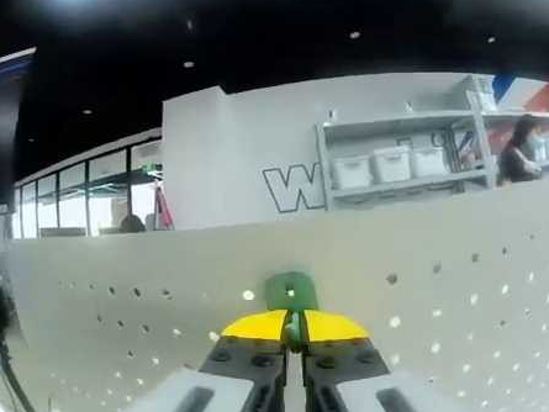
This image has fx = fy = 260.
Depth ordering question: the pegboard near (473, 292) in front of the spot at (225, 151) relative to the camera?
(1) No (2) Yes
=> 2
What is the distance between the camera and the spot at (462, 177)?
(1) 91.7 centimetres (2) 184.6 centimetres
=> 2
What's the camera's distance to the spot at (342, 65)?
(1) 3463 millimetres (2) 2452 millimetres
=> 2
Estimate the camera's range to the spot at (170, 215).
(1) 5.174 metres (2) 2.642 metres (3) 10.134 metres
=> 2
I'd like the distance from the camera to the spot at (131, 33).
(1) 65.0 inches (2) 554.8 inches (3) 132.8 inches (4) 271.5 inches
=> 1
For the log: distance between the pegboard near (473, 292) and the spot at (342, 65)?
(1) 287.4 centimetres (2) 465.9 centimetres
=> 1
